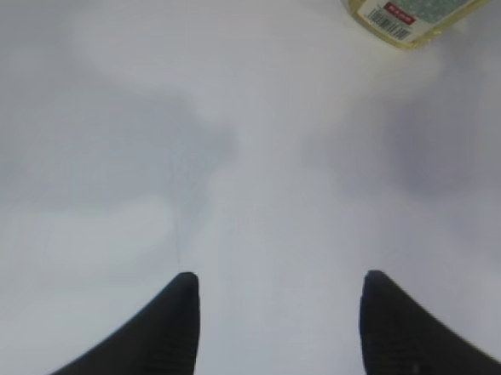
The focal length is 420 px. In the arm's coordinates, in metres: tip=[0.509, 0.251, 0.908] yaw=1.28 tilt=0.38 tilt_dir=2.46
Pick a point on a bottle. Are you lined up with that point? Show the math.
Bottle: at (405, 23)
Spot straight below the gripper: (243, 237)
Gap right in the image ≈ 0.088 m
Gap up in the image ≈ 0.124 m
Image right, in the arm's axes = (cos(yaw), sin(yaw)) = (cos(1.28), sin(1.28)) = (0.287, 0.958)
Image up, in the arm's axes = (-sin(yaw), cos(yaw)) = (-0.958, 0.287)
Move = gap right × image right + gap up × image up = 0.088 × (0.287, 0.958) + 0.124 × (-0.958, 0.287) = (-0.094, 0.120) m
Target = tip + move = (0.509, 0.251) + (-0.094, 0.120) = (0.415, 0.371) m
Distance to move = √((-0.094)² + 0.120²) = 0.152 m
Lined up (within 0.02 m)? 0.152 ≥ 0.02, so no
